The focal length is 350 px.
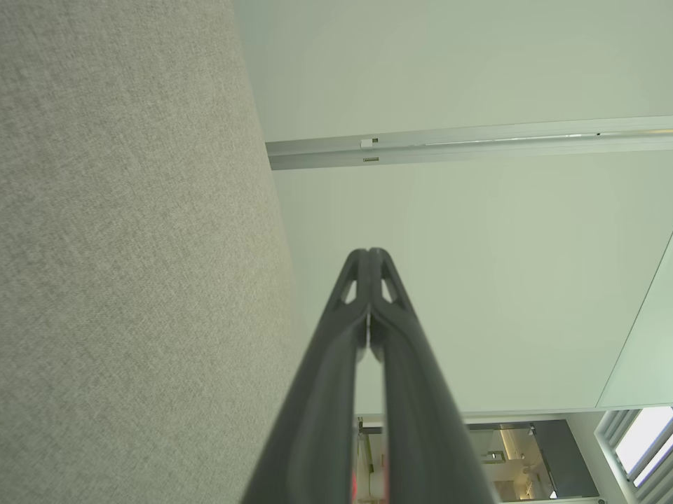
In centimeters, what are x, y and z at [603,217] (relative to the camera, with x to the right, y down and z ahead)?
(64.4, -8.3, 77.3)

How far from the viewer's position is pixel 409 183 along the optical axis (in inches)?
30.37

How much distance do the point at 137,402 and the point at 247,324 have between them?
136 mm

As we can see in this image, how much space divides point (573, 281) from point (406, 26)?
0.76 metres

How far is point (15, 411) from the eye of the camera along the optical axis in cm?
13.7

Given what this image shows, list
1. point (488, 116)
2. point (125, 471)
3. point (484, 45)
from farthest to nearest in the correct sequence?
point (488, 116) → point (484, 45) → point (125, 471)

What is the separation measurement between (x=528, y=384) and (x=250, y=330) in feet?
3.76

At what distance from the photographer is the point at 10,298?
13.4cm

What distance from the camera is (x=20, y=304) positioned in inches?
5.44

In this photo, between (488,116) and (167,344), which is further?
(488,116)

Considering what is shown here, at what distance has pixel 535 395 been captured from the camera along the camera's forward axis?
1.16m

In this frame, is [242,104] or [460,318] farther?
[460,318]

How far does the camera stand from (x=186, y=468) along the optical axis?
0.785 feet

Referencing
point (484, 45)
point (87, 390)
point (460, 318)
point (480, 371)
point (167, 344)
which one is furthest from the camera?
point (480, 371)

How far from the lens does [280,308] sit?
432 mm

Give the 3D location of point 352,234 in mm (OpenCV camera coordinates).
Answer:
(45, -45, 863)

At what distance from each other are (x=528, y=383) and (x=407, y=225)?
757 mm

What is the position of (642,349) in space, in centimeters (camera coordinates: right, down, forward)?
(96.2, 31.0, 100.3)

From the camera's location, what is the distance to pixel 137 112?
0.20 meters

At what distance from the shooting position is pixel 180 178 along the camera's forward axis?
0.771ft

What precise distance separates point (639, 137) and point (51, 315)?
3.113 feet

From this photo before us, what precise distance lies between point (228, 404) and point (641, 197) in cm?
95.3

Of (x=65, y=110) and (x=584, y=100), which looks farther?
(x=584, y=100)
